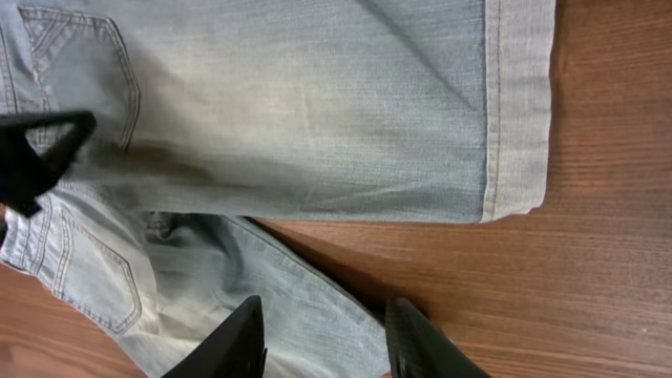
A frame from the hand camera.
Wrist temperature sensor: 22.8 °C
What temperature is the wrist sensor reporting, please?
22.8 °C
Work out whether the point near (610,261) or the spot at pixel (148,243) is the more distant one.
spot at pixel (148,243)
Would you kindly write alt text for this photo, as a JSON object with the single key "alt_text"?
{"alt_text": "A faded blue denim garment spread on a brown wooden surface, with dark gripper fingers at the bottom edge."}
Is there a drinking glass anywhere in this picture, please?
No, there isn't.
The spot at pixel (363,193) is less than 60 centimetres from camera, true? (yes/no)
Yes
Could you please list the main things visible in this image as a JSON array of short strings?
["denim garment", "wooden surface", "black gripper fingers", "blurry black object at the left edge"]
